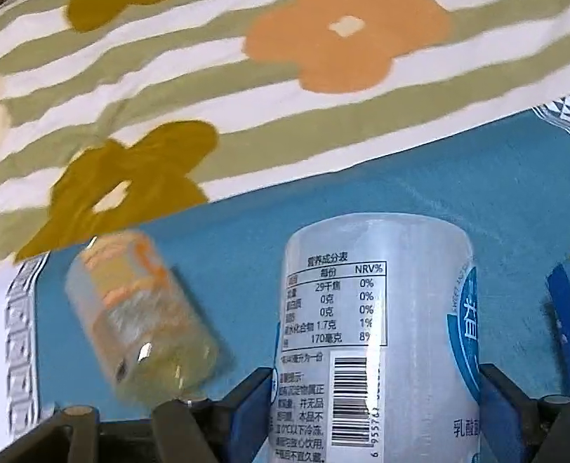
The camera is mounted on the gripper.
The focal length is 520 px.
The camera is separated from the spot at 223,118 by 66.1 centimetres.
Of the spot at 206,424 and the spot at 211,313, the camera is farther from the spot at 211,313.
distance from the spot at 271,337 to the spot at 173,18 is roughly 67.9 centimetres
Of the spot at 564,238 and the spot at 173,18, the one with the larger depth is the spot at 173,18.
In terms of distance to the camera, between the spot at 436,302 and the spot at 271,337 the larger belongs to the spot at 271,337.
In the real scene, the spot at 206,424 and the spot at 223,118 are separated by 58.8 centimetres, point to point.
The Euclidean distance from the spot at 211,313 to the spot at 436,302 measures 20.0 centimetres.
